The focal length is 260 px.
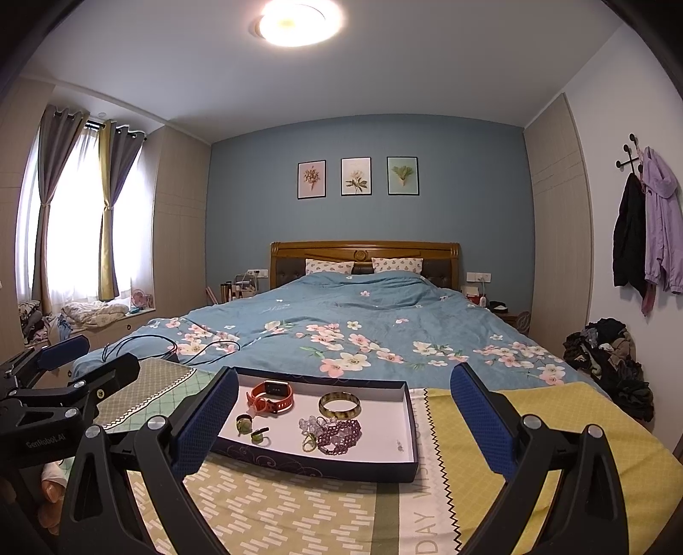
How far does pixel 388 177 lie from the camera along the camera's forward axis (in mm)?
2318

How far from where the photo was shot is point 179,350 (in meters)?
0.79

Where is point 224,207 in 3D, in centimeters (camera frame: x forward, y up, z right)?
(270.5, 102.8, -137.6)

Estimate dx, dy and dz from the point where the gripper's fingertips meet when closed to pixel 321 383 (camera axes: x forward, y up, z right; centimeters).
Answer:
(28.0, -10.5, -3.6)

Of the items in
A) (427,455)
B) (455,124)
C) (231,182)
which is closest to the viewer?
(427,455)

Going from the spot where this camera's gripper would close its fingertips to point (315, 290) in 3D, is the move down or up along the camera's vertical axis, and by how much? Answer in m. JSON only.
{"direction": "up", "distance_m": 0.075}

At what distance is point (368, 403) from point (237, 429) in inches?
7.86

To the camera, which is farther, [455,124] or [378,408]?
[455,124]

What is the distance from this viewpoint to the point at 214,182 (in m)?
2.69

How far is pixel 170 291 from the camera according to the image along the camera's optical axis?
229.1cm

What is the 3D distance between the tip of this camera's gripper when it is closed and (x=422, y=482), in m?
0.20

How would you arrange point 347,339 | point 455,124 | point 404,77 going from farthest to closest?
point 455,124, point 404,77, point 347,339

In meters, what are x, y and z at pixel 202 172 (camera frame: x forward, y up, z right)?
(2.574, 1.478, -1.679)

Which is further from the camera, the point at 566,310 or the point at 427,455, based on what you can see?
the point at 566,310

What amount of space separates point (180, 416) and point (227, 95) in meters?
2.62

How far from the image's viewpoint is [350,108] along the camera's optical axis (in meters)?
2.15

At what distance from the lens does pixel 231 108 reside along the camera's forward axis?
1905 mm

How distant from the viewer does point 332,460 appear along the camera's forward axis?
0.22m

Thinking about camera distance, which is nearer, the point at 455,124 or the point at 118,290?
the point at 118,290

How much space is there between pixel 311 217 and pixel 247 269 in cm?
91.0

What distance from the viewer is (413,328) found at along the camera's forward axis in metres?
1.15

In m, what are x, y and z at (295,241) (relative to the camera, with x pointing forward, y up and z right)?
(2.581, 0.548, -0.477)

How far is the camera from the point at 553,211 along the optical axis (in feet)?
5.55

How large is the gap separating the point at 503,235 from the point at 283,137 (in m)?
2.53

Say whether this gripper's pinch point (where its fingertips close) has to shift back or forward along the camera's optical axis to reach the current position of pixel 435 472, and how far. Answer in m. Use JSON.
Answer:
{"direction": "forward", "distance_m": 0.096}

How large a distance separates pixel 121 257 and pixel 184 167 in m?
1.19

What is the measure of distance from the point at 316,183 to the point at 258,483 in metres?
2.62
